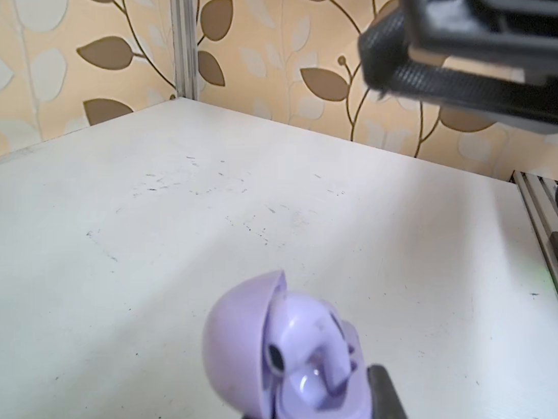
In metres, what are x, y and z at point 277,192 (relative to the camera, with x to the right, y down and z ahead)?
(0.003, -0.022, 0.474)

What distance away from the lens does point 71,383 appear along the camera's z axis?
256 mm

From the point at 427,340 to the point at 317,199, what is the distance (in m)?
0.228

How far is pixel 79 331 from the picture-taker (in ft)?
0.949

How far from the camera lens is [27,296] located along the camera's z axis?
31.7 cm

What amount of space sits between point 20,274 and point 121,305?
101 mm

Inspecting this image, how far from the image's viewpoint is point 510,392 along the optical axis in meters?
0.251

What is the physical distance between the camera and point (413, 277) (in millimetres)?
350

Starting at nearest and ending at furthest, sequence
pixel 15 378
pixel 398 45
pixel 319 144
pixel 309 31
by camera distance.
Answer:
pixel 398 45, pixel 15 378, pixel 319 144, pixel 309 31

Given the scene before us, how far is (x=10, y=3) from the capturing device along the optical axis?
49.7 cm

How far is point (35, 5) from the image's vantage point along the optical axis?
524 millimetres

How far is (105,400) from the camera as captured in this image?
9.71 inches

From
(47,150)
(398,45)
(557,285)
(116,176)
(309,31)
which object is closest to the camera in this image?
(398,45)

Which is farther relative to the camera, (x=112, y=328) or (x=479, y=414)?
(x=112, y=328)

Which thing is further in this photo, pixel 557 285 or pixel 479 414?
pixel 557 285

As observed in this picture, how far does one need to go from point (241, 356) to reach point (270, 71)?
28.89 inches

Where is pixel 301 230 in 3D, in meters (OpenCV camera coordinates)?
(0.030, 0.022, 0.407)

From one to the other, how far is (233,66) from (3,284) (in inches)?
23.05

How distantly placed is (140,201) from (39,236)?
0.324 feet

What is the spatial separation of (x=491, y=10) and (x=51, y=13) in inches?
25.86

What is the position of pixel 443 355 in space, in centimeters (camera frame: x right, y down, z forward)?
(13.9, 11.4, 27.5)

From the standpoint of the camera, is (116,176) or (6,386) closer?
(6,386)

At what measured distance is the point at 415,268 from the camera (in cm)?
36.0
